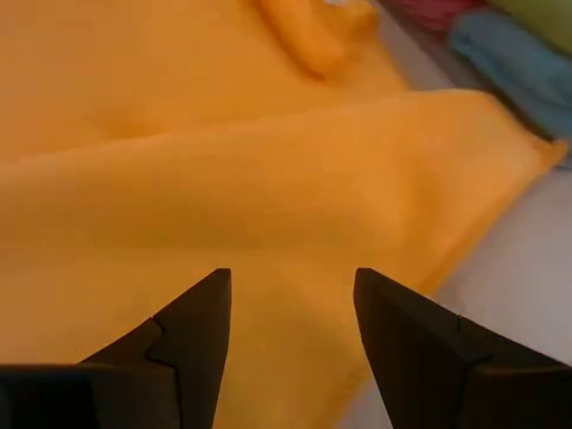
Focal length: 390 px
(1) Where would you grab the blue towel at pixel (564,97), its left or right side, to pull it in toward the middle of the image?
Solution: Left.
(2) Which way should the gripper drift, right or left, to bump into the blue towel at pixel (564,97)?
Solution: Right.
